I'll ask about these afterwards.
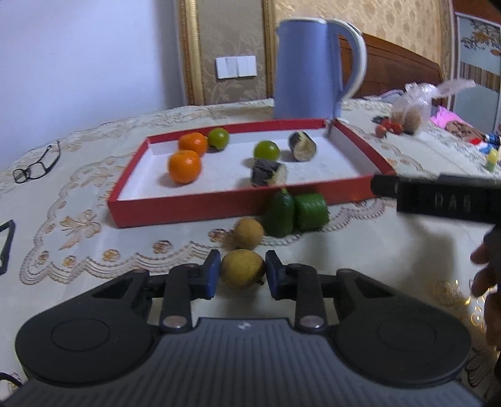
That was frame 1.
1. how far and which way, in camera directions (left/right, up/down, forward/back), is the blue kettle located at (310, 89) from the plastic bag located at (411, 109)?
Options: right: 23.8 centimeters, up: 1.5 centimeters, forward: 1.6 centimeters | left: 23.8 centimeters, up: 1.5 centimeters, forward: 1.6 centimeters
left: 23.8 centimeters, up: 1.5 centimeters, forward: 1.6 centimeters
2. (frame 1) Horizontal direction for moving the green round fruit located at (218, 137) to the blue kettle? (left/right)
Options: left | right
right
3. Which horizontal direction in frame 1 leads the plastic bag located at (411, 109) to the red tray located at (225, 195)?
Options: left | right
left
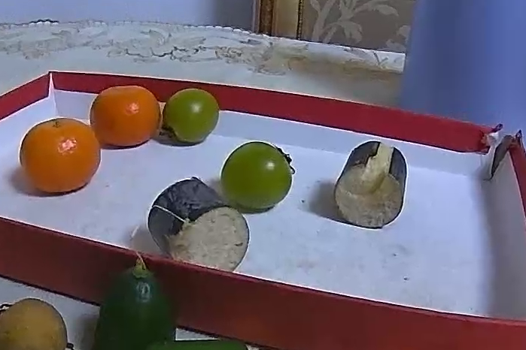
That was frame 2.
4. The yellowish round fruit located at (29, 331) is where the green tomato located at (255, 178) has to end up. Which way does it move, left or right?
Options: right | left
left
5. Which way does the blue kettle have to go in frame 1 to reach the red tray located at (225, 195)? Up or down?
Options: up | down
down
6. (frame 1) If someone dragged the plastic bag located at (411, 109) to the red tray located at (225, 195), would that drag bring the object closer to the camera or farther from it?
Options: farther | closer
closer
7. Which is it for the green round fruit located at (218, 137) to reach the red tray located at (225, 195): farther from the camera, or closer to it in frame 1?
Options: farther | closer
closer
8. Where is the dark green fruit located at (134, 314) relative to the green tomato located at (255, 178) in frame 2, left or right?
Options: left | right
left
